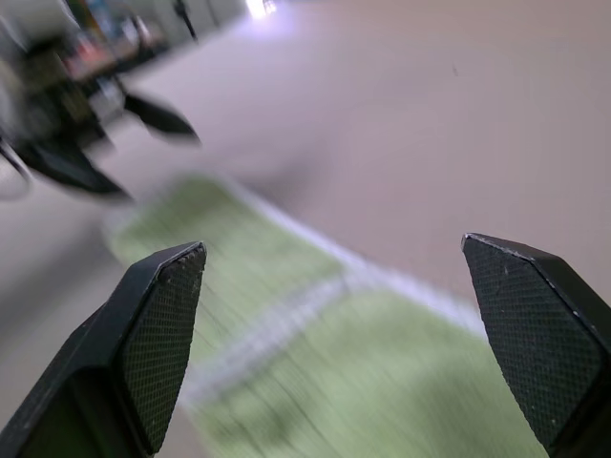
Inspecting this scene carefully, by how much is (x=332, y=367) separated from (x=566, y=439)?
11.9cm

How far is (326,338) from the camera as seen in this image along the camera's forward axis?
7.42 inches

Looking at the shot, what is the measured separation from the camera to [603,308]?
6.3 centimetres

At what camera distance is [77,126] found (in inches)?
10.85

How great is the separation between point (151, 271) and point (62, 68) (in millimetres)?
257

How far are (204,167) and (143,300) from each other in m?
0.31

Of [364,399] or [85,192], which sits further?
[85,192]

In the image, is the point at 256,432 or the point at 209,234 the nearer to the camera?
the point at 256,432

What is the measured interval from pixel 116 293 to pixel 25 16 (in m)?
0.25

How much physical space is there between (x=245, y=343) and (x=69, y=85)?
8.66 inches

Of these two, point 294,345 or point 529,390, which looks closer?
point 529,390

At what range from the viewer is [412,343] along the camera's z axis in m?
0.17

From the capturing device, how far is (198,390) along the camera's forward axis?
0.616ft

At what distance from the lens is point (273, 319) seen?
0.672 feet

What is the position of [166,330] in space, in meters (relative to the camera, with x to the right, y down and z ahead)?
(-0.026, 0.020, 0.073)

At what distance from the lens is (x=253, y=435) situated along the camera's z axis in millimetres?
163

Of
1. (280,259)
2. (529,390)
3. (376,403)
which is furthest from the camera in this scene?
(280,259)

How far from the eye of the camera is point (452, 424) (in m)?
0.14

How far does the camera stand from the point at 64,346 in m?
0.06

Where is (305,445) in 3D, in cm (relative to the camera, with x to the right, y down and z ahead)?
(0.2, 8.9, 15.4)

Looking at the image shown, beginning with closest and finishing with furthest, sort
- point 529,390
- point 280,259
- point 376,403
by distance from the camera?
point 529,390 → point 376,403 → point 280,259

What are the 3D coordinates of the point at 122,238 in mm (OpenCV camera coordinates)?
(-144, 7, 303)

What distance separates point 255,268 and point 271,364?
0.07 meters
